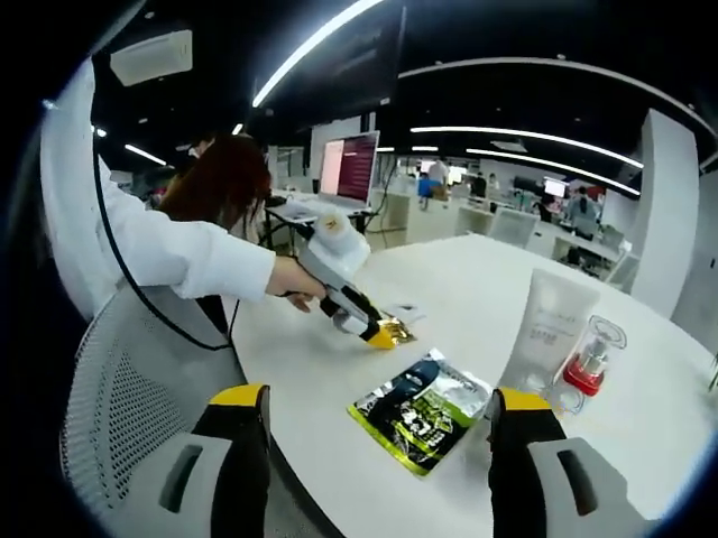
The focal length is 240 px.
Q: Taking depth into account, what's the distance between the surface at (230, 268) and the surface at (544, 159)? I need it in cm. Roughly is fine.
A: 579 cm
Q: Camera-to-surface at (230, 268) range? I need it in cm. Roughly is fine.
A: 22 cm
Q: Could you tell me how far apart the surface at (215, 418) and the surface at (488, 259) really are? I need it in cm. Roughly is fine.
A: 85 cm
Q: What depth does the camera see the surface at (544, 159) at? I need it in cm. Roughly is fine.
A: 366 cm
